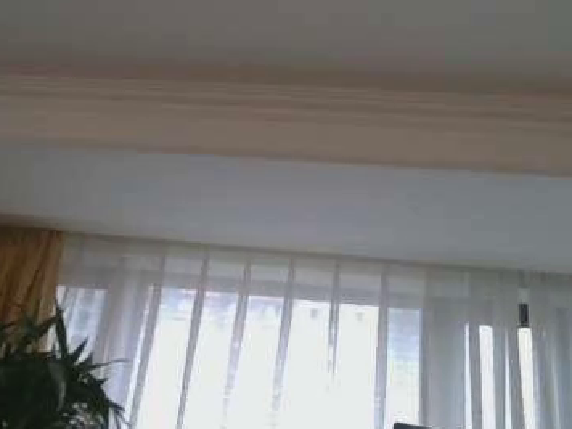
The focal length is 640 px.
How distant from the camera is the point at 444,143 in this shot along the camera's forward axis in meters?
1.913

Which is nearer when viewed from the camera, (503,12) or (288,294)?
(503,12)

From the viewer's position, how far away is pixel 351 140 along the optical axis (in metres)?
1.923

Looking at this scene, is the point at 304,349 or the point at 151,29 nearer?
the point at 151,29

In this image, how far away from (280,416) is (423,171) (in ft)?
3.603

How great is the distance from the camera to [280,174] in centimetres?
200.5

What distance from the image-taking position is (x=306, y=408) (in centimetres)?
240.3

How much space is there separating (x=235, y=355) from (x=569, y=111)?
4.709 ft

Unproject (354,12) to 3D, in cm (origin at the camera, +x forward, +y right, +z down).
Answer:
(171.9, 16.9, -51.4)

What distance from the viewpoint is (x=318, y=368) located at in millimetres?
2488

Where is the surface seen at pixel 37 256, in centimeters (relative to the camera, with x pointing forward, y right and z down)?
(256.9, -104.4, 17.1)

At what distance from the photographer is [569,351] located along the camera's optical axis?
2578 millimetres

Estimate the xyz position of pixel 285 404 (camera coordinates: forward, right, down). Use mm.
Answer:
(2412, -3, 736)

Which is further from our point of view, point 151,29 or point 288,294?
point 288,294

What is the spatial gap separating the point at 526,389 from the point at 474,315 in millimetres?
341

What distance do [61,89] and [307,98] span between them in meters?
0.772

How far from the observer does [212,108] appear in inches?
77.31

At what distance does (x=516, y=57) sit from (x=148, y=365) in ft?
5.551

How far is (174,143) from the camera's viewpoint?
76.04 inches

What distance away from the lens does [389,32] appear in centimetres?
177.6

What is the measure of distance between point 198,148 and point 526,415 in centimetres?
160.3
